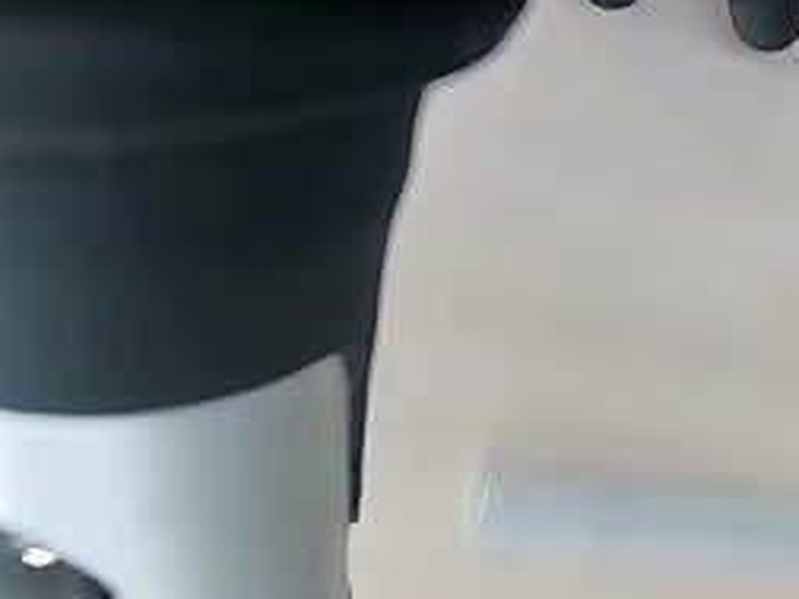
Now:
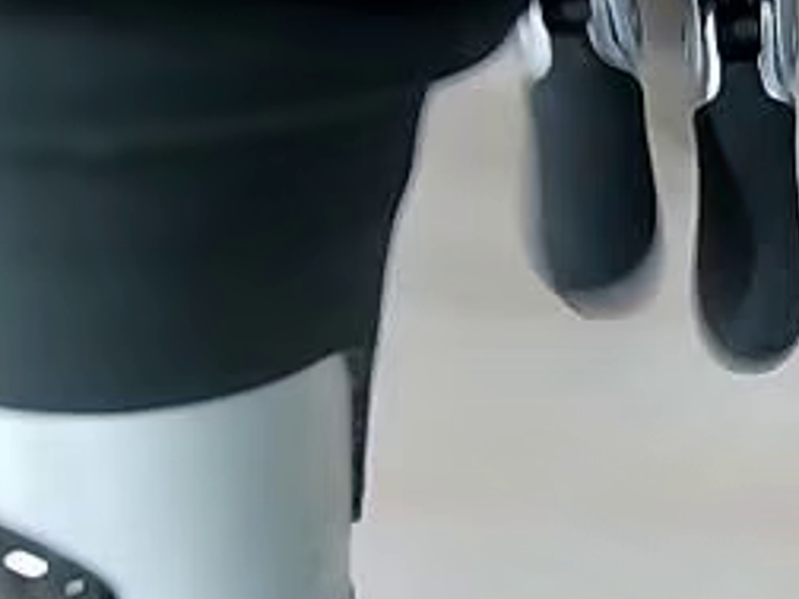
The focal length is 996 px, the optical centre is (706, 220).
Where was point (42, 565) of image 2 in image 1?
on the gripper
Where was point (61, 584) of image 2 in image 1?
on the gripper
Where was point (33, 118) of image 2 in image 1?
on the gripper
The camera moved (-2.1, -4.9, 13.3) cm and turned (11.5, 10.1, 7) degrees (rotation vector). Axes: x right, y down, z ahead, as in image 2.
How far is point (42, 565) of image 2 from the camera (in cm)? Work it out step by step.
In image 1: it moves with the camera, so can't triangulate
Depth: about 6.8 cm
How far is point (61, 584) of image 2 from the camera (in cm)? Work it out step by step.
In image 1: it moves with the camera, so can't triangulate
Depth: about 6.8 cm
